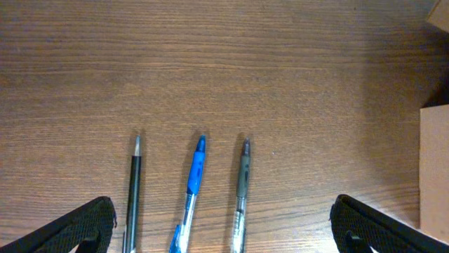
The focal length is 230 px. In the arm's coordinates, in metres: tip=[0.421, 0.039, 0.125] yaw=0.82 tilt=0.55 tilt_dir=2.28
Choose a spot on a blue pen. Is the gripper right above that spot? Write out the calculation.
Blue pen: at (179, 242)
Where the gripper would land: (215, 172)
Offset right in the picture: about -0.033 m
Offset up in the picture: about -0.065 m
Picture right, in the arm's axes = (cos(yaw), sin(yaw)) = (cos(0.82), sin(0.82)) = (0.682, 0.731)
Picture up, in the arm's axes = (-sin(yaw), cos(yaw)) = (-0.731, 0.682)
Move = offset right * picture right + offset up * picture up = -0.033 * (0.682, 0.731) + (-0.065) * (-0.731, 0.682) = (0.025, -0.068) m
New position = tip + move = (0.421, 0.039) + (0.025, -0.068) = (0.446, -0.029) m
Distance to move = sqrt(0.025^2 + (-0.068)^2) = 0.072 m
Lined up (within 0.02 m)? 0.072 >= 0.02, so no
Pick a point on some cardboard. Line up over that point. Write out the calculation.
Cardboard: at (433, 145)
Where the gripper would land: (215, 172)
Offset right in the picture: about 0.226 m
Offset up in the picture: about 0.029 m
Picture right, in the arm's axes = (cos(yaw), sin(yaw)) = (cos(0.82), sin(0.82)) = (0.682, 0.731)
Picture up, in the arm's axes = (-sin(yaw), cos(yaw)) = (-0.731, 0.682)
Move = offset right * picture right + offset up * picture up = 0.226 * (0.682, 0.731) + 0.029 * (-0.731, 0.682) = (0.133, 0.185) m
New position = tip + move = (0.421, 0.039) + (0.133, 0.185) = (0.554, 0.224) m
Distance to move = sqrt(0.133^2 + 0.185^2) = 0.228 m
Lined up before the move (within 0.02 m)? 0.228 >= 0.02, so no
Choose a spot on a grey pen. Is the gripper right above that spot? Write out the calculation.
Grey pen: at (239, 231)
Where the gripper would land: (215, 172)
Offset right in the picture: about 0.024 m
Offset up in the picture: about -0.057 m
Picture right, in the arm's axes = (cos(yaw), sin(yaw)) = (cos(0.82), sin(0.82)) = (0.682, 0.731)
Picture up, in the arm's axes = (-sin(yaw), cos(yaw)) = (-0.731, 0.682)
Move = offset right * picture right + offset up * picture up = 0.024 * (0.682, 0.731) + (-0.057) * (-0.731, 0.682) = (0.058, -0.021) m
New position = tip + move = (0.421, 0.039) + (0.058, -0.021) = (0.479, 0.018) m
Distance to move = sqrt(0.058^2 + (-0.021)^2) = 0.062 m
Lined up (within 0.02 m)? 0.062 >= 0.02, so no
